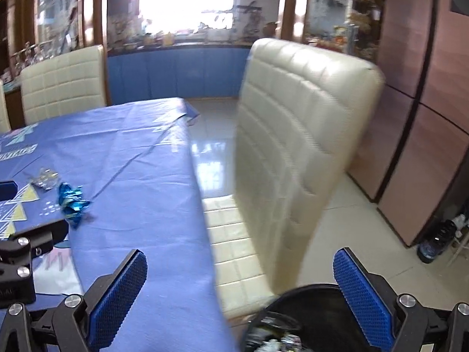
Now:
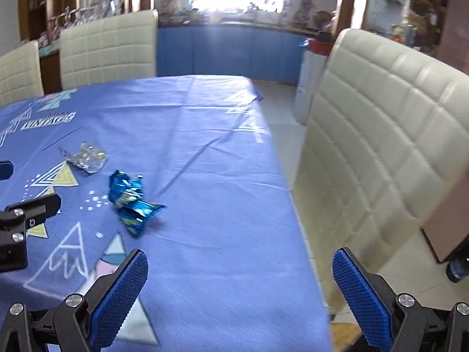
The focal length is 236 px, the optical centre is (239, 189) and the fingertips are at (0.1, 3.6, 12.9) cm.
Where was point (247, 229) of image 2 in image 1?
[152, 215]
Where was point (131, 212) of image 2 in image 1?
[70, 209]
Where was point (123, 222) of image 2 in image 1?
[67, 218]
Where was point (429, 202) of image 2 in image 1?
[322, 178]
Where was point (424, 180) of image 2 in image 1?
[311, 159]
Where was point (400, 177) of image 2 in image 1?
[298, 161]
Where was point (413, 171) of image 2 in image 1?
[304, 153]
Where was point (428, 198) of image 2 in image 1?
[320, 174]
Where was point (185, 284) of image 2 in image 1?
[106, 256]
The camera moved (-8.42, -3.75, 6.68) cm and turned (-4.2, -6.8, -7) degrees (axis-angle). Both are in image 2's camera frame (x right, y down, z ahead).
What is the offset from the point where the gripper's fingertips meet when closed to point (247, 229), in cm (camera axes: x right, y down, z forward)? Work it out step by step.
Match in image 1: (152, 215)
Lens distortion: too large to triangulate
Estimated depth ≈ 22.4 cm
Right of the camera = (x - centre x) × depth / focal length = (247 - 239) × 22.4 / 236 = 0.8 cm
Down from the camera = (y - centre y) × depth / focal length = (229 - 189) × 22.4 / 236 = 3.8 cm
Offset = (right, down, depth) - fingertips = (0.8, 3.8, 22.4) - (0.1, 3.6, 12.9) = (0.7, 0.2, 9.5) cm
If I closed now, would that point be between the fingertips? no
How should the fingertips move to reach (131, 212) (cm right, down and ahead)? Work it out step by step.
Match in image 1: (70, 209)
Lens distortion: large, but it has little effect on this depth
Without the rotation = (70, 209) rotated by (4.2, 6.8, 7) degrees = (109, 173)
Shift in y = 173 - 212 = -39 px
Pixels from centre = 173 - 189 = -16 px
Depth = (focal length × move down - pixels from centre × move ahead) / shift = (236 × (-3.75) - (-16) × 6.68) / (-39) = (-885 - (-106.88)) / (-39) = -778.12 / (-39) = 20.0 cm
Right of the camera ≈ -9.9 cm
Down from the camera ≈ 2.1 cm
Offset = (right, down, depth) - fingertips = (-9.9, 2.1, 20.0) - (0.1, 3.6, 12.9) = (-10.0, -1.5, 7.1) cm
If I closed now, would that point be between the fingertips? no
